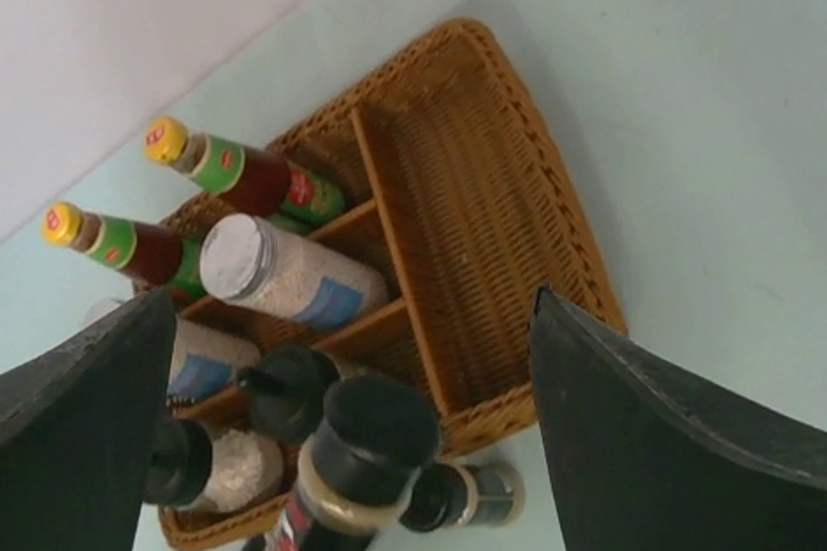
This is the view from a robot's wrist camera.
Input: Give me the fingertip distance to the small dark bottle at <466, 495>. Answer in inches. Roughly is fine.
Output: Around 13 inches
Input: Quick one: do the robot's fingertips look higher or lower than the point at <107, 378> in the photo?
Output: Higher
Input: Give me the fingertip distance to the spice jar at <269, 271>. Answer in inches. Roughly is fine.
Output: Around 14 inches
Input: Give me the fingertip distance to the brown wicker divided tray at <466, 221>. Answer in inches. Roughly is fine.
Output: Around 17 inches
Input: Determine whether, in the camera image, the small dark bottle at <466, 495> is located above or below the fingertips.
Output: Below
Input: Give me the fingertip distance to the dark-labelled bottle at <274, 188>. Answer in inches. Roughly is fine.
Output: Around 17 inches
